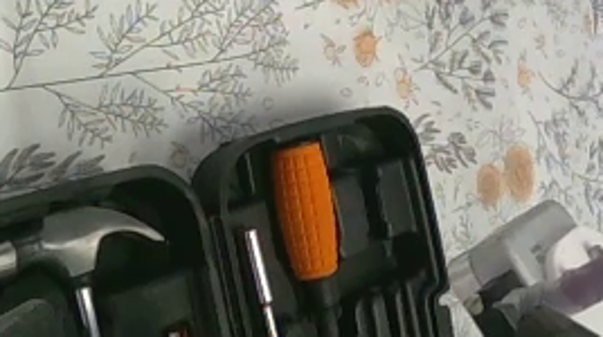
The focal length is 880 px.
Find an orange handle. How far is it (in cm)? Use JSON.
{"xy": [298, 167], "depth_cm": 39.5}
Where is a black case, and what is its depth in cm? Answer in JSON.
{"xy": [190, 279], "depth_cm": 34.9}
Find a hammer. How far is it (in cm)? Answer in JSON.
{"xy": [68, 239], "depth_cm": 31.3}
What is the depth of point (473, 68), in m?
0.559
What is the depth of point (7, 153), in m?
0.324
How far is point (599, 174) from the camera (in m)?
0.690
